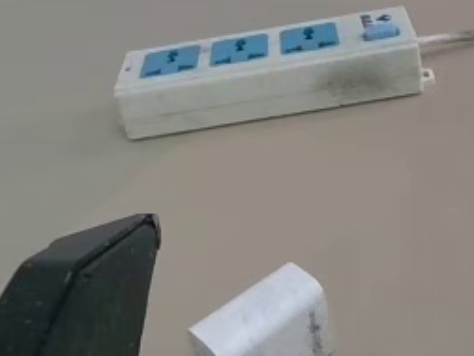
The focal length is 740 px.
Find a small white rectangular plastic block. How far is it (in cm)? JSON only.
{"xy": [325, 62], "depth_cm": 39.5}
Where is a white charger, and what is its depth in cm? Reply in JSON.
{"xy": [266, 338], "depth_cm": 24.1}
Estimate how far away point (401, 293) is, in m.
0.29
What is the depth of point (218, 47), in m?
0.42
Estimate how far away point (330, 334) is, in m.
0.26
